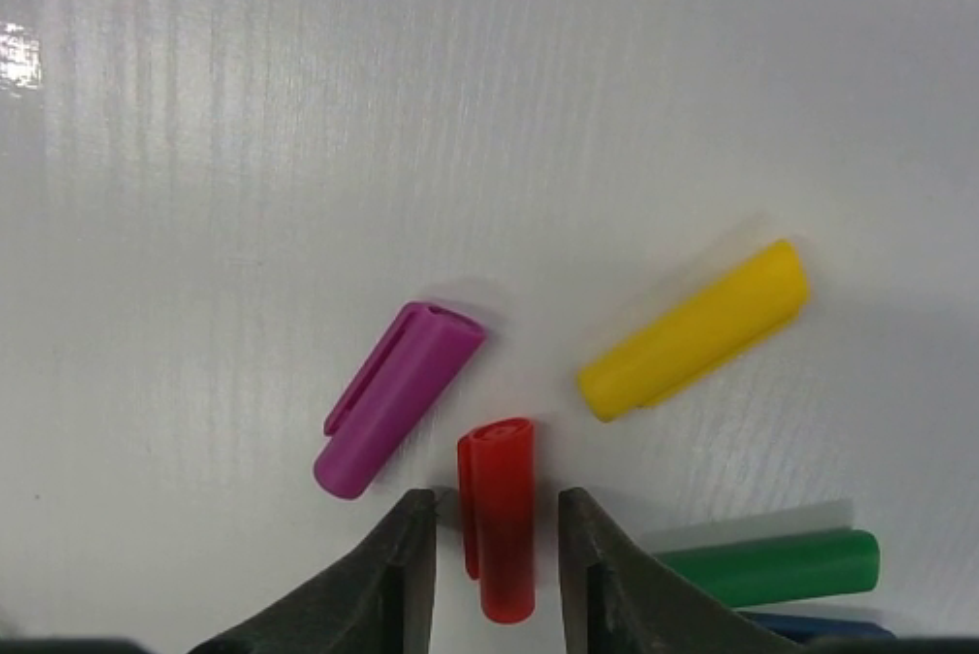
If someone who confuses left with right were asked to point at the object on the right here, which would they point at, the yellow cap at <757, 297> or the red cap at <499, 451>?
the red cap
If this image were mirrored top-to-bottom, would the red cap at <499, 451> then be to the left or right of the yellow cap at <757, 297>?
left
